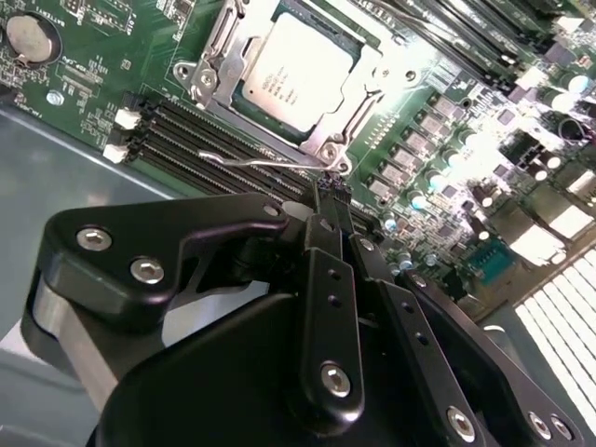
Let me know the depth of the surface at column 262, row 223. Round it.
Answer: approx. 10 centimeters
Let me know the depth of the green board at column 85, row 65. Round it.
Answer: approx. 18 centimeters
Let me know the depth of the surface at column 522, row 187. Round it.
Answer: approx. 20 centimeters
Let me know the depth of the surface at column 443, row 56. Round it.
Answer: approx. 17 centimeters
